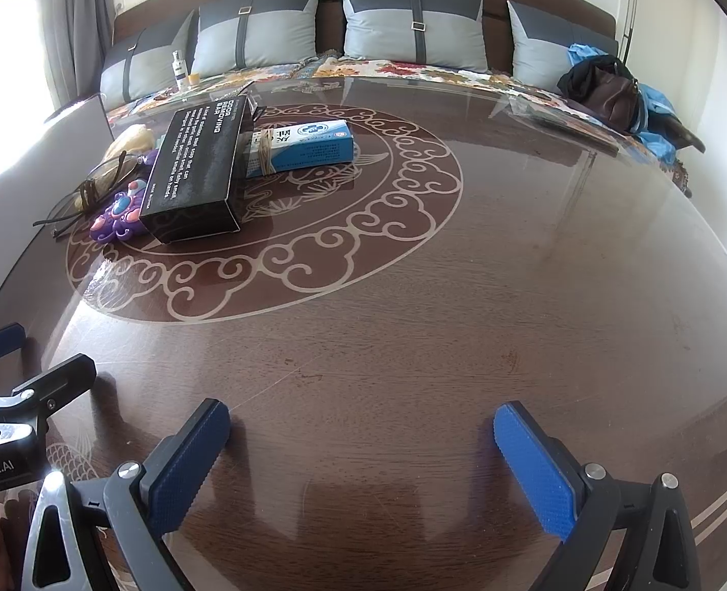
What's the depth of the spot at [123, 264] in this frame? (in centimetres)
Its depth is about 16.4 cm.
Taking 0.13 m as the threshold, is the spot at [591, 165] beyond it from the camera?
Yes
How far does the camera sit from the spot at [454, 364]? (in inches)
About 4.9 in from the camera.
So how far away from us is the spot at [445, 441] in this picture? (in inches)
I'd estimate 4.1 in.
